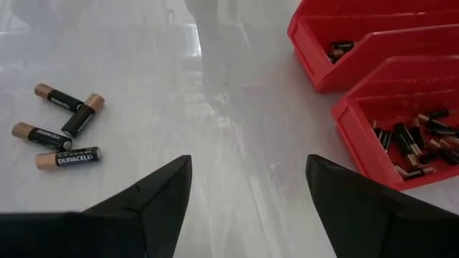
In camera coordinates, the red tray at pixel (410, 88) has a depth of 23.6cm.
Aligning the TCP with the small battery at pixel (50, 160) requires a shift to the left.
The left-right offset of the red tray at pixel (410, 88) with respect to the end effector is 17.5cm right.
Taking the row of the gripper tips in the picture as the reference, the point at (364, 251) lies below it.
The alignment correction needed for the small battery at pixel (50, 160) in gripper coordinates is 16.5cm left and 4.2cm down.
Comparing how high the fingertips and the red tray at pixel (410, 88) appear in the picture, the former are lower.
